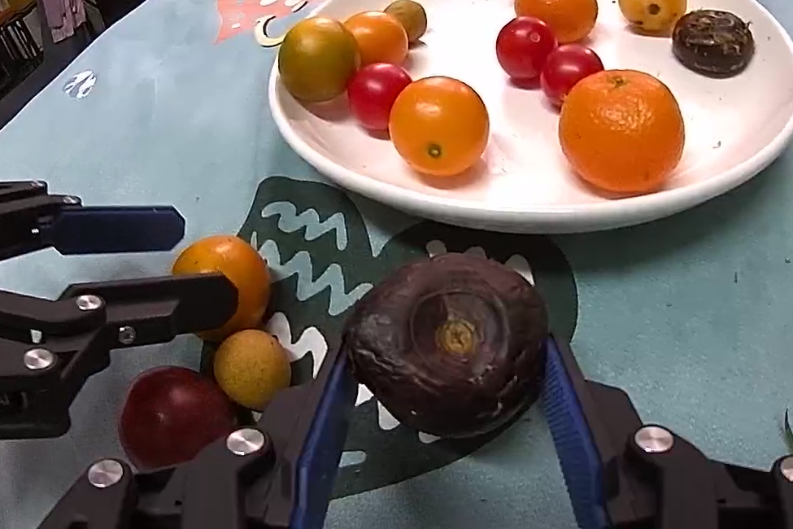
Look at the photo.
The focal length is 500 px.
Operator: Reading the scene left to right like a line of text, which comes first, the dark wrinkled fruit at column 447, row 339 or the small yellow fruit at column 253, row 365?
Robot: The small yellow fruit
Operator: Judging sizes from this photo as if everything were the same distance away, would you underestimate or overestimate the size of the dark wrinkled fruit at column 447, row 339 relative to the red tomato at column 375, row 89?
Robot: Overestimate
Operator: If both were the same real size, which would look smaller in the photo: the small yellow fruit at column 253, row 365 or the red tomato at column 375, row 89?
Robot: The red tomato
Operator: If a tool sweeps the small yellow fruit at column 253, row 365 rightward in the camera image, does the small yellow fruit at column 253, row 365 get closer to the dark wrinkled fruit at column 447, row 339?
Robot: Yes
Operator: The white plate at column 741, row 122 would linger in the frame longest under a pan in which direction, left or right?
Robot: Right
